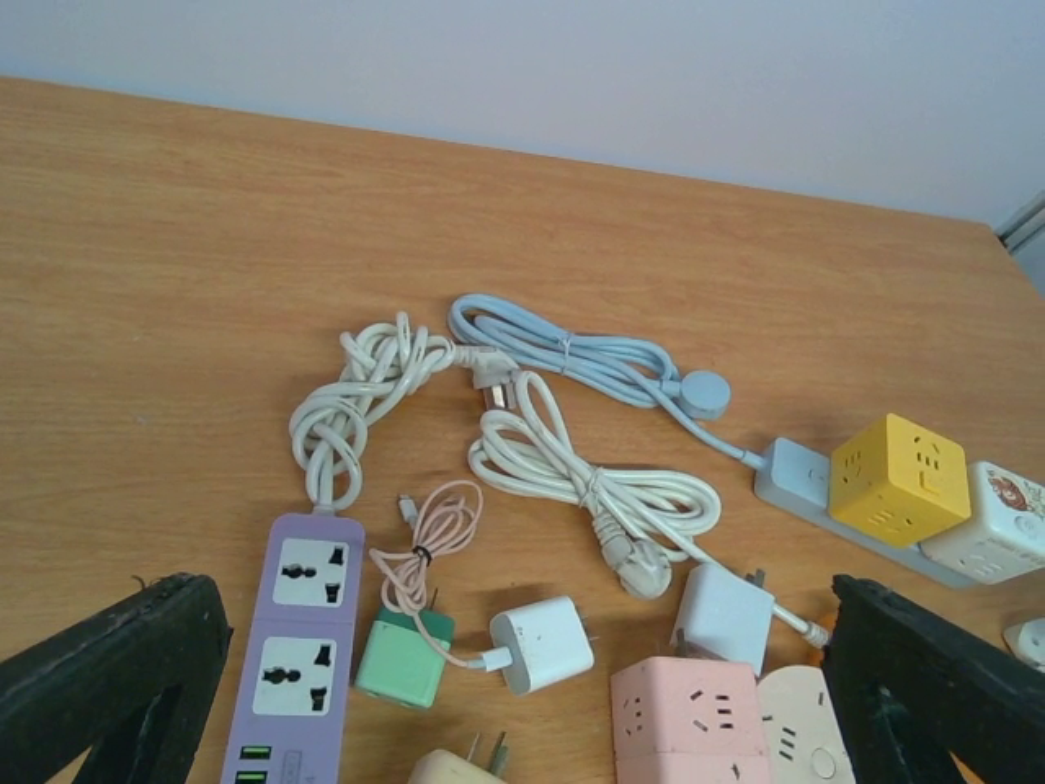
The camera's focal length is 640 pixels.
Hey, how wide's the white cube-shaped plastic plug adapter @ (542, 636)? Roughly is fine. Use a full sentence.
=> The true width of the white cube-shaped plastic plug adapter @ (542, 636) is 43 mm.
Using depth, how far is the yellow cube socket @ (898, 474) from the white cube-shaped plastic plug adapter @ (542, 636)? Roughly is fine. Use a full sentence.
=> From the yellow cube socket @ (898, 474) to the white cube-shaped plastic plug adapter @ (542, 636) it is 245 mm.
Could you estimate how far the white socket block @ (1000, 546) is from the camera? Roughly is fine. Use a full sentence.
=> From where the picture was taken, the white socket block @ (1000, 546) is about 401 mm away.
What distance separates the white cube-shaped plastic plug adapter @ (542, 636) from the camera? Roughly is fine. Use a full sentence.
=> The picture puts the white cube-shaped plastic plug adapter @ (542, 636) at a depth of 338 mm.
